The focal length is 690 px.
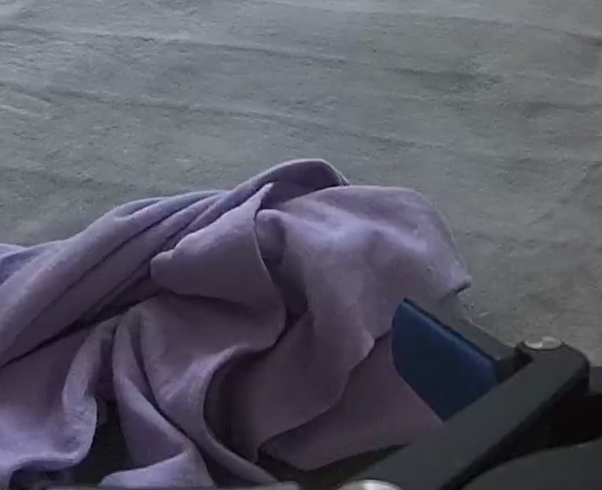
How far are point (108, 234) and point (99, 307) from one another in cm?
2.3

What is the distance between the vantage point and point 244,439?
197 millimetres

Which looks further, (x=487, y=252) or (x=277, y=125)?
(x=277, y=125)

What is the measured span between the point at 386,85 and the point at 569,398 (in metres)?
0.288

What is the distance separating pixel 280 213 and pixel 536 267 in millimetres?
122

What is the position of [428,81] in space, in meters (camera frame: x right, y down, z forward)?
(0.070, -0.085, 0.359)

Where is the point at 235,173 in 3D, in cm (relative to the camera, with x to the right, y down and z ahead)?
(-2.8, -3.1, 29.7)

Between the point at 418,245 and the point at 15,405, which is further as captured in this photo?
the point at 418,245

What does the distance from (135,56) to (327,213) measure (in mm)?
190

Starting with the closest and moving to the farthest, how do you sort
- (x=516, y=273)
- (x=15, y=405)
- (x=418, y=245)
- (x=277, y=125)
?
(x=15, y=405), (x=418, y=245), (x=516, y=273), (x=277, y=125)

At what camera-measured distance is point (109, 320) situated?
21.0cm

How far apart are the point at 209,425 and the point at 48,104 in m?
0.202

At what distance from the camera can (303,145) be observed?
1.035 feet

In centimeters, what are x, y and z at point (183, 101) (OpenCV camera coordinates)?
(-5.8, -7.0, 33.2)

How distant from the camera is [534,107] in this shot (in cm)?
34.9

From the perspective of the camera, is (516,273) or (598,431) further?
(516,273)

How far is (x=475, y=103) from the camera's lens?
0.350 metres

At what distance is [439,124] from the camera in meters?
0.335

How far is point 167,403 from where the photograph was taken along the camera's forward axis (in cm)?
18.8

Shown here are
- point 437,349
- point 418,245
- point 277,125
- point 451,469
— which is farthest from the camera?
point 277,125

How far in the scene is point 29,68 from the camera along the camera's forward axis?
13.47 inches

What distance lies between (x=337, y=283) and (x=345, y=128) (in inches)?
5.77

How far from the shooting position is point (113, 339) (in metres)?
0.204
